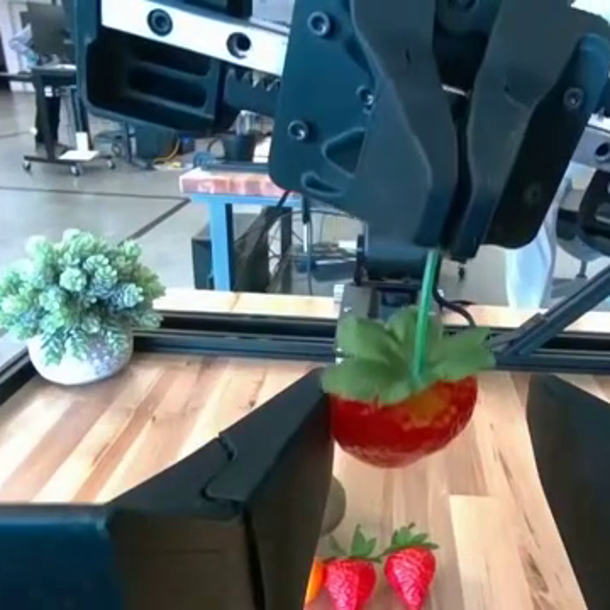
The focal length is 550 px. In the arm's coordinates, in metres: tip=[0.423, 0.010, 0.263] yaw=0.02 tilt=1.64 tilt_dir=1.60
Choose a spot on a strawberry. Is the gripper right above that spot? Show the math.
Strawberry: at (404, 407)
Where the gripper would land: (435, 404)
Error right in the image ≈ -0.006 m
Error up in the image ≈ -0.007 m
Image right, in the arm's axes = (cos(yaw), sin(yaw)) = (cos(0.02), sin(0.02)) = (1.000, 0.020)
Image up, in the arm's axes = (-sin(yaw), cos(yaw)) = (-0.020, 1.000)
Move = error right × image right + error up × image up = -0.006 × (1.000, 0.020) + (-0.007) × (-0.020, 1.000) = (-0.006, -0.007) m
New position = tip + move = (0.423, 0.010) + (-0.006, -0.007) = (0.417, 0.003) m
Distance to move = √((-0.006)² + (-0.007)²) = 0.009 m
Lined up (within 0.02 m)? 0.009 < 0.02, so yes
